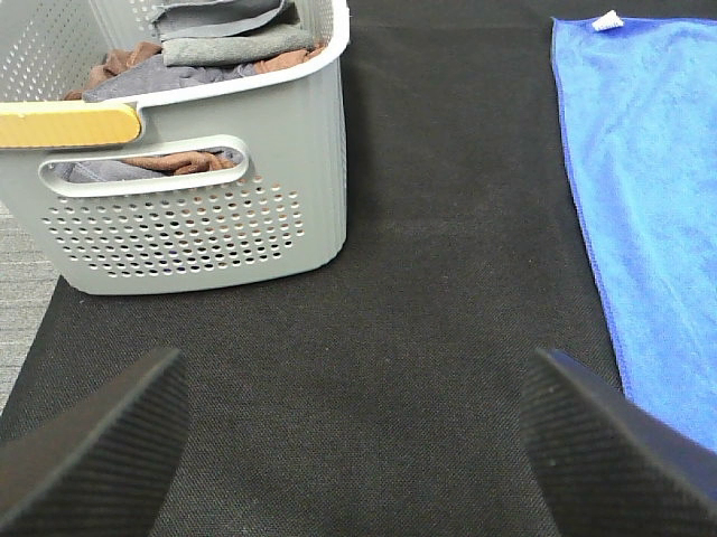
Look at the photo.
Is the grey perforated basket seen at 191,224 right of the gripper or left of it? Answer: Left
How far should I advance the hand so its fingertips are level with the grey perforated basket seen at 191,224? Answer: About 25.7 cm
